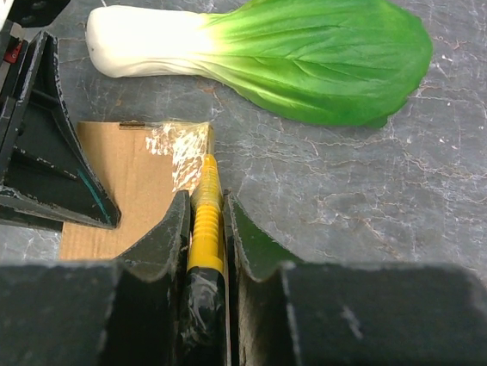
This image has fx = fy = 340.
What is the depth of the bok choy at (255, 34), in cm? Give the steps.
Physical size ≈ 21.0 cm
Opposite edges: (127, 6), (426, 72)
Apparent size = √((426 - 127)² + (72 - 6)²) = 306 px
Depth = focal length · physical size / apparent size = 340 · 21.0 / 306 = 23.3 cm
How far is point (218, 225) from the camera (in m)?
0.114
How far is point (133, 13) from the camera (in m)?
0.243
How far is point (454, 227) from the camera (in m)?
0.250
